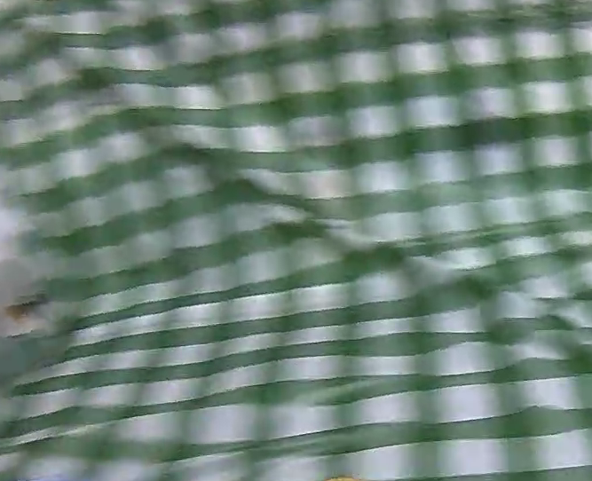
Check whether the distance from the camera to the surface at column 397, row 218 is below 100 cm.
yes
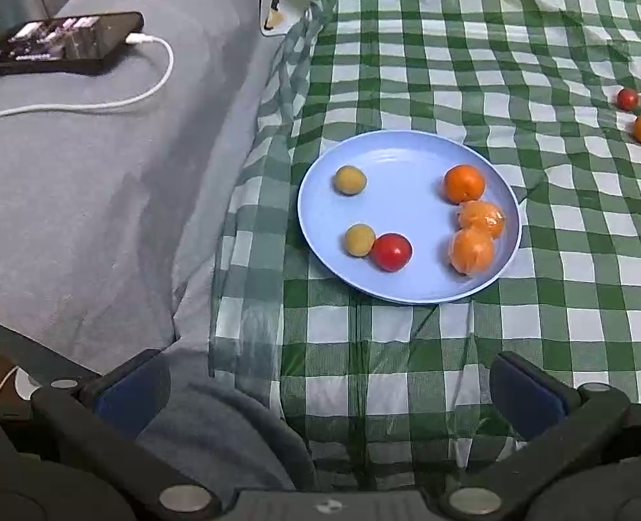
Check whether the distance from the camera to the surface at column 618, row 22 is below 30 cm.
no
